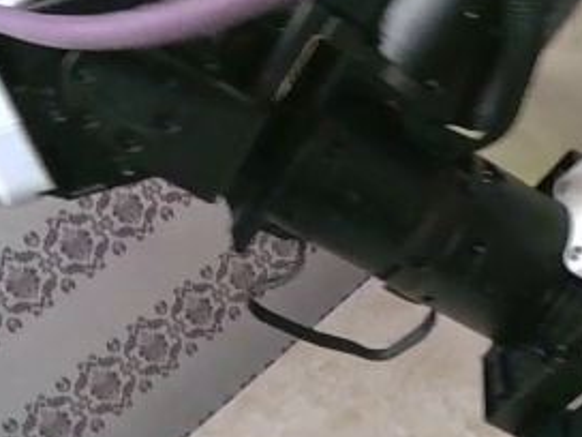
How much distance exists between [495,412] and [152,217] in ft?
2.028

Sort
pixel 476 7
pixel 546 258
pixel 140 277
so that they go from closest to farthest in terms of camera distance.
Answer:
pixel 476 7
pixel 546 258
pixel 140 277

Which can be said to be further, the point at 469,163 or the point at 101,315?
the point at 101,315

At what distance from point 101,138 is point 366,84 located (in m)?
0.080

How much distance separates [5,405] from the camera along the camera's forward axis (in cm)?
81.2

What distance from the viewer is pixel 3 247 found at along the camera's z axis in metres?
0.799

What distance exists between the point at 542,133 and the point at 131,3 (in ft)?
0.831

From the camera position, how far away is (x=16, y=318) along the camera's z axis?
809mm

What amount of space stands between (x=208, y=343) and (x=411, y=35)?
0.698 metres

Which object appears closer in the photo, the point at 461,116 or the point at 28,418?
the point at 461,116

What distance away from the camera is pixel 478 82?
0.247 m

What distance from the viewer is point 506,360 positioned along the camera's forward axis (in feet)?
0.964

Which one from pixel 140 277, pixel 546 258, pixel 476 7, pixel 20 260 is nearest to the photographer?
pixel 476 7

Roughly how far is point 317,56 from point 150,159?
0.190 ft

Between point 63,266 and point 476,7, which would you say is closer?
point 476,7

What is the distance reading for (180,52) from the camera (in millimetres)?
242

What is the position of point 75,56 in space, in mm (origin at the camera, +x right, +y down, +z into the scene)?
(-59, -44, 243)

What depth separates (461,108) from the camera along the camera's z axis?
250mm

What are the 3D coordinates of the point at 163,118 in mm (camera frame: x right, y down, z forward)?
(-36, -28, 248)

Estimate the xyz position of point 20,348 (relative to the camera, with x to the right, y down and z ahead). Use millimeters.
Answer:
(-251, 122, 814)

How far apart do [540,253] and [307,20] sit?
0.110 m

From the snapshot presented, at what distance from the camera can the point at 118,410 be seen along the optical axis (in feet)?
2.835

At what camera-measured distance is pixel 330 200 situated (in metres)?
0.264
